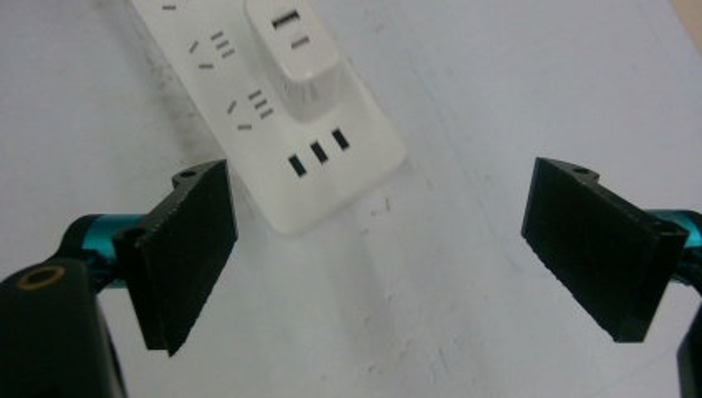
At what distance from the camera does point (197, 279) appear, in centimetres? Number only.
8.4
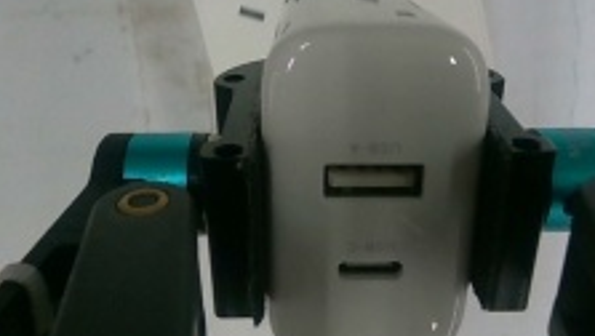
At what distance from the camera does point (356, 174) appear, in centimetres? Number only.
8.5
